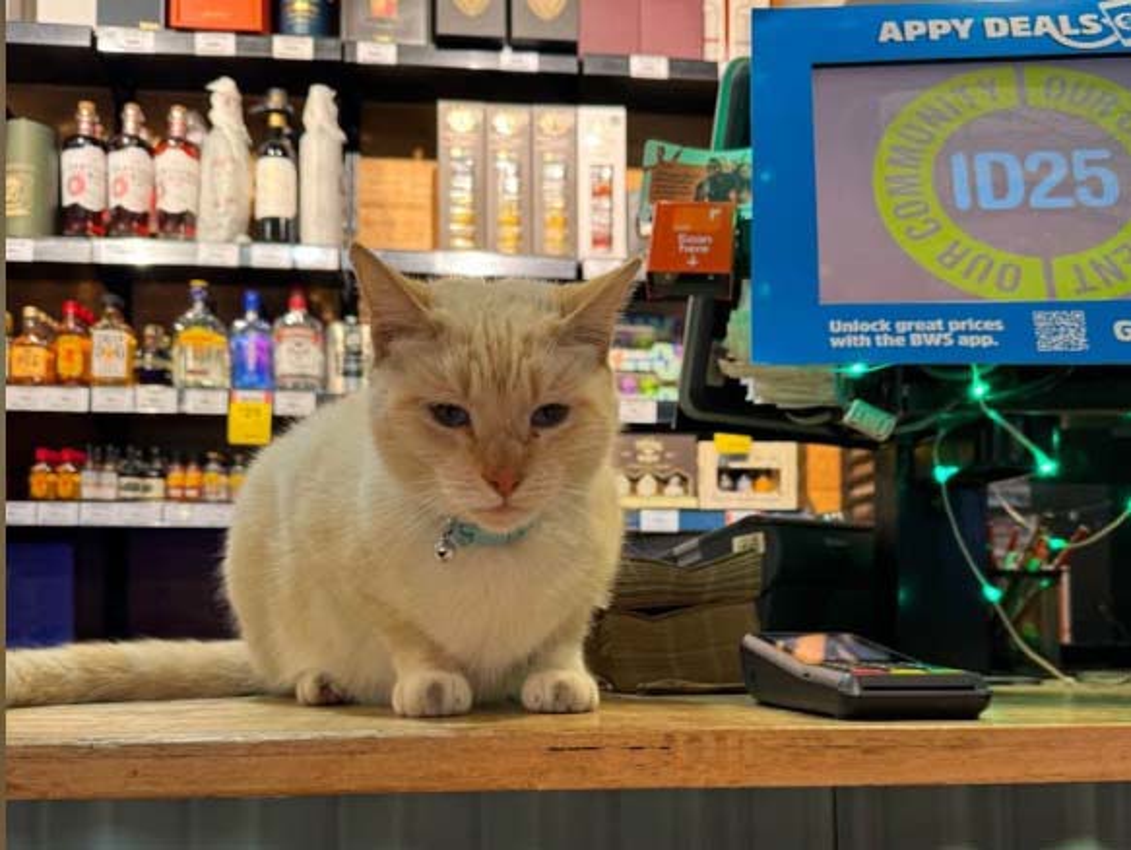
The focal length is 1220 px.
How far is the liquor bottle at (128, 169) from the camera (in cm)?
312.5
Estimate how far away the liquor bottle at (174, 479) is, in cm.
310.4
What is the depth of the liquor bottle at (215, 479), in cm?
314.1
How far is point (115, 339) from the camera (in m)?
3.014
